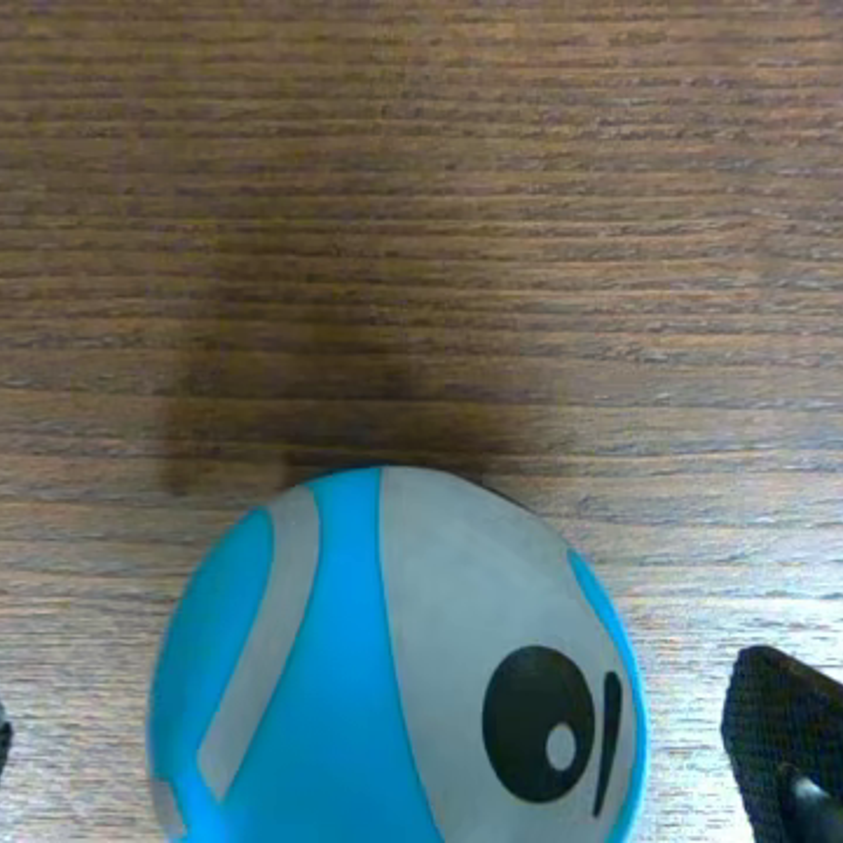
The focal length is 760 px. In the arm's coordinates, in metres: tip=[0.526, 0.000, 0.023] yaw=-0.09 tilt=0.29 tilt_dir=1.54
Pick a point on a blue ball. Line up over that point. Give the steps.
Blue ball: pixel (399, 677)
Spot straight below the gripper: (365, 691)
Offset right in the image ≈ 0.004 m
Offset up in the image ≈ 0.012 m
Image right, in the arm's axes = (cos(yaw), sin(yaw)) = (cos(-0.09), sin(-0.09)) = (0.996, -0.090)
Image up, in the arm's axes = (-sin(yaw), cos(yaw)) = (0.090, 0.996)
Move = offset right × image right + offset up × image up = 0.004 × (0.996, -0.090) + 0.012 × (0.090, 0.996) = (0.005, 0.012) m
Target = tip + move = (0.526, 0.000) + (0.005, 0.012) = (0.531, 0.012) m
Length of the move = √(0.005² + 0.012²) = 0.013 m
Lined up already (within 0.02 m)? 0.013 < 0.02, so yes
